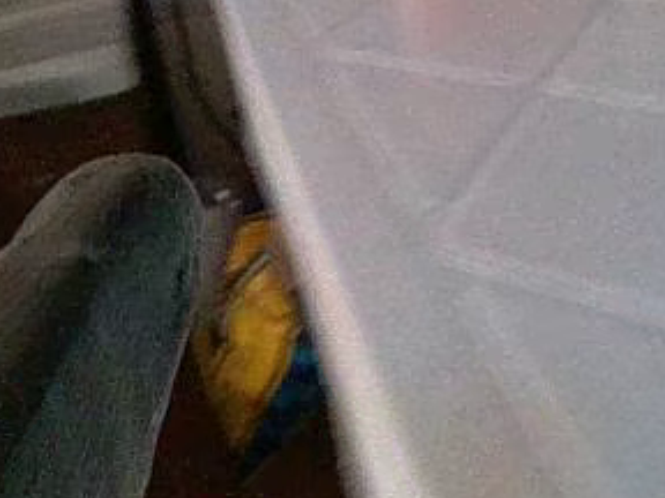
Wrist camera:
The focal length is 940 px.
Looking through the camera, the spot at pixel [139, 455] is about 8.9 cm away.
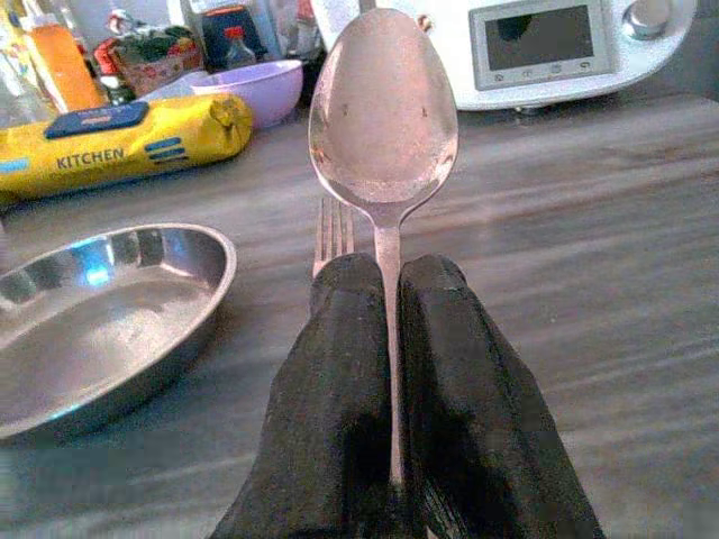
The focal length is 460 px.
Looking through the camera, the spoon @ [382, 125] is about 12.5 cm away.
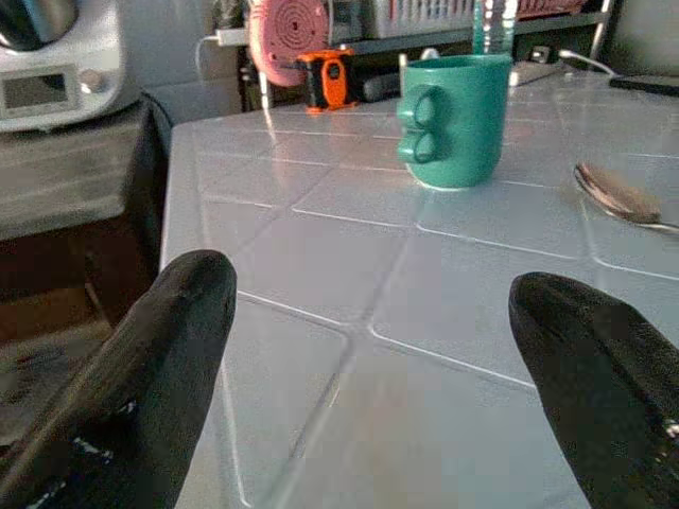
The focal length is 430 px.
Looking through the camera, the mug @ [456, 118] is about 30.0 cm away.
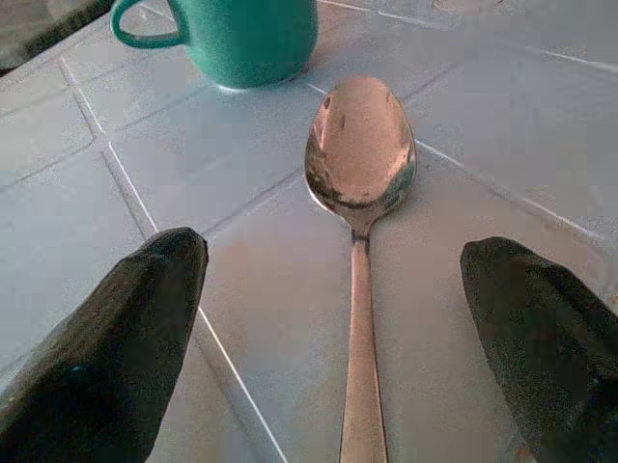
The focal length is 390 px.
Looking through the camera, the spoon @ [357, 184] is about 13.3 cm away.
